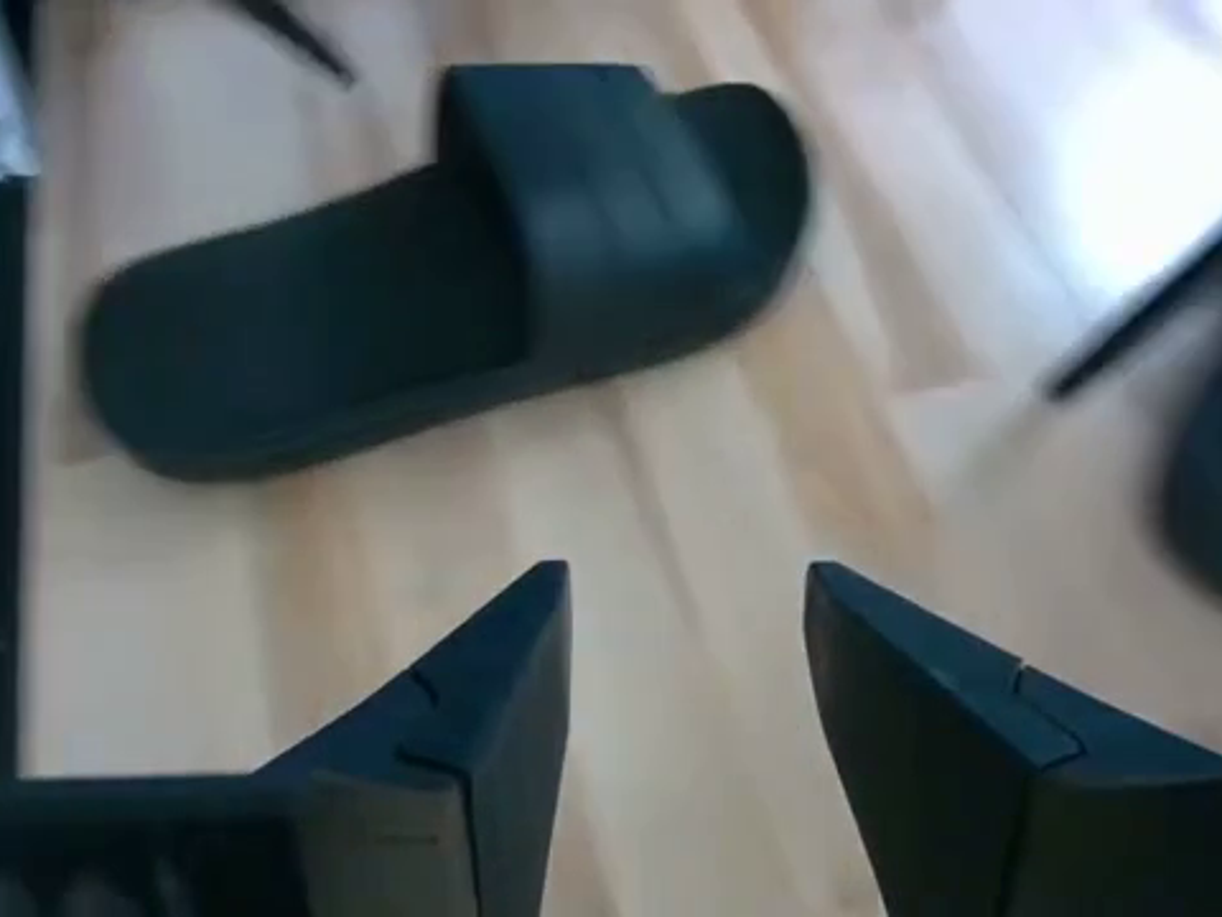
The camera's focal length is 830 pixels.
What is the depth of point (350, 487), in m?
0.26
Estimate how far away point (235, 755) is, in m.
0.23
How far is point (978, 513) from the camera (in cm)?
27.6
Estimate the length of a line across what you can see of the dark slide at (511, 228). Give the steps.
True size ≈ 24.6 cm
Edge pixels: (82, 355), (800, 143)
Size in pixels = √((800 − 82)² + (355 − 143)²) = 749 px
